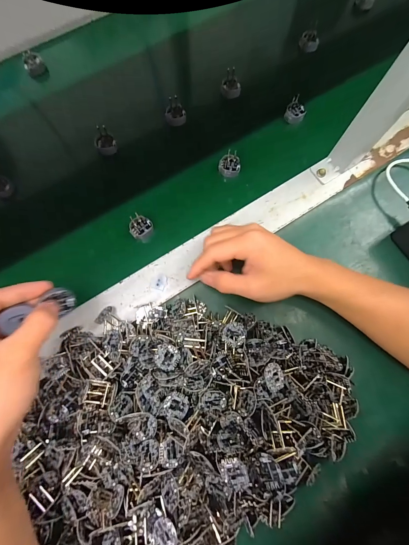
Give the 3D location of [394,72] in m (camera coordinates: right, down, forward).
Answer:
(0.170, -0.179, 0.237)

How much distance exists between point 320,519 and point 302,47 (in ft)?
2.03

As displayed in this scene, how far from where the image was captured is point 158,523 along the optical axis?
0.23 m

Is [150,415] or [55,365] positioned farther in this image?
[55,365]

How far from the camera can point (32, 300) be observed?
0.764 feet

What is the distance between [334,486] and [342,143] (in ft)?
1.25

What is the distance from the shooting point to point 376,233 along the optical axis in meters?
0.34

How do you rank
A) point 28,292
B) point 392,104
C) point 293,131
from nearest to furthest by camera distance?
point 28,292 → point 392,104 → point 293,131

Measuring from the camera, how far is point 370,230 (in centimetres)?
34.2

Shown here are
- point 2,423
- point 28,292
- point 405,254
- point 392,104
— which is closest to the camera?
point 2,423

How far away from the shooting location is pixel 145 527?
22.8cm

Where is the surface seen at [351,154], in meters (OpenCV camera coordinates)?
(0.182, -0.146, 0.327)

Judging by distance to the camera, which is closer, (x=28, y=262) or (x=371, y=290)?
(x=371, y=290)

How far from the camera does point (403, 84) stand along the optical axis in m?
0.24

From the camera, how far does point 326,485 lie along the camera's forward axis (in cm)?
27.5

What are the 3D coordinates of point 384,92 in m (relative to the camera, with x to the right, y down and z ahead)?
(0.172, -0.172, 0.254)

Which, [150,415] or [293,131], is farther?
[293,131]

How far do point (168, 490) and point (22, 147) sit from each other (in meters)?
0.94

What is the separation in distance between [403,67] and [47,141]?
90.7cm

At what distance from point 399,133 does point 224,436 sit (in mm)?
441

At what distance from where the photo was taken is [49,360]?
27.3 cm

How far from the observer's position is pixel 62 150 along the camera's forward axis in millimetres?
849

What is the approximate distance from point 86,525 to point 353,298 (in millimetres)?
329
